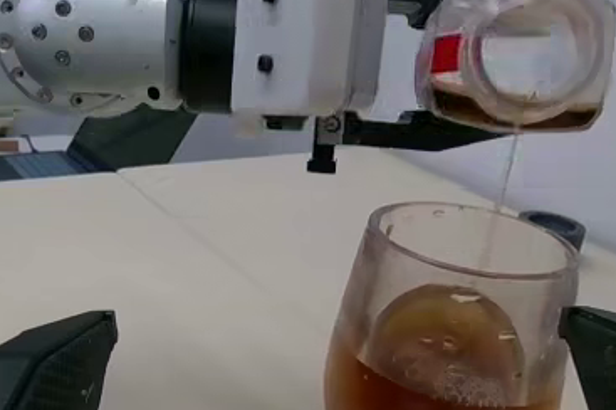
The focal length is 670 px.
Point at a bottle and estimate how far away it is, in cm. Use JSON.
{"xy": [501, 34], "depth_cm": 18.4}
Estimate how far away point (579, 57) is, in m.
0.178
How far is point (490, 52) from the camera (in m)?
0.187
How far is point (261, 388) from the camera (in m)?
0.399
